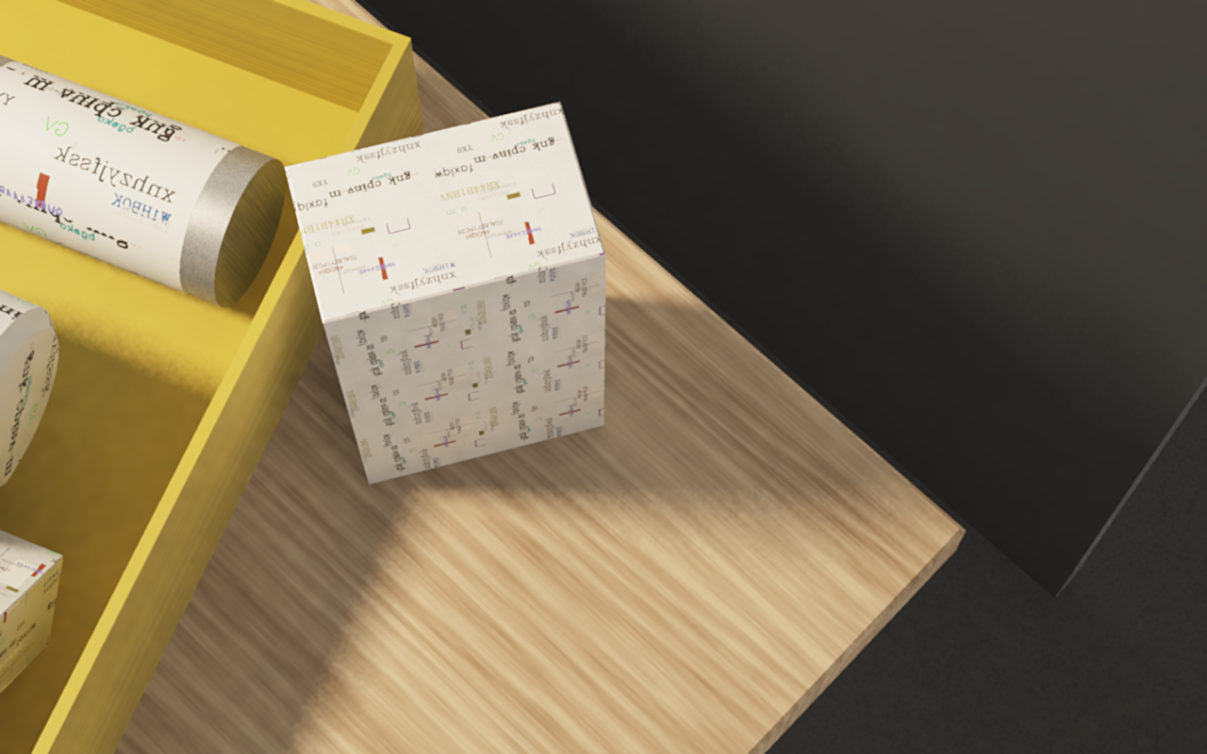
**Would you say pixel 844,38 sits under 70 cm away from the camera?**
No

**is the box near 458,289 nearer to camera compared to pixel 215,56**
Yes

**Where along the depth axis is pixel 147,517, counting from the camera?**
88.4 cm

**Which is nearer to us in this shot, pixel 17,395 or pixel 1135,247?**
Pixel 17,395

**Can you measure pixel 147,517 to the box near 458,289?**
20.9 cm

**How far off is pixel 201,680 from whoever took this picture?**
86.3 cm

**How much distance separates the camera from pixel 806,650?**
86.8 cm

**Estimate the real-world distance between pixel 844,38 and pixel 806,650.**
47.6 cm

